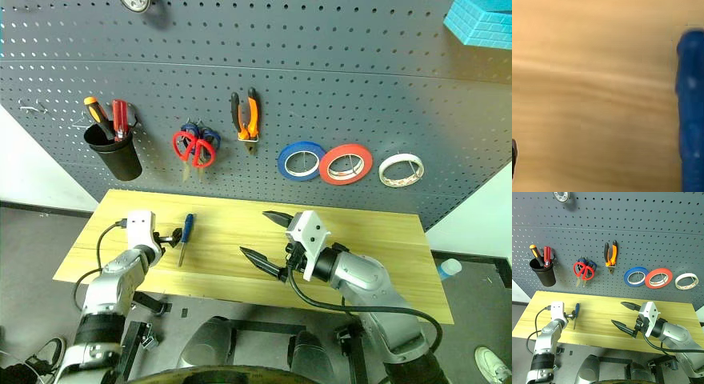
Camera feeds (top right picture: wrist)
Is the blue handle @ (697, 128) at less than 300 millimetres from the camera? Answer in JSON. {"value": true}
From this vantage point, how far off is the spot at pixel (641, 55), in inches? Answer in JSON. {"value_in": 7.5}
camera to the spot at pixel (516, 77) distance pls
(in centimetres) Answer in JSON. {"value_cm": 18.5}
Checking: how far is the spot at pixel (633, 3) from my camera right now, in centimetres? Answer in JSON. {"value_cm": 20.8}
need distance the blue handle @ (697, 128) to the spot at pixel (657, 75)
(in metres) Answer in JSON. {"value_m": 0.038}
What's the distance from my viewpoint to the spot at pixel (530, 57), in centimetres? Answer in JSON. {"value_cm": 19.0}
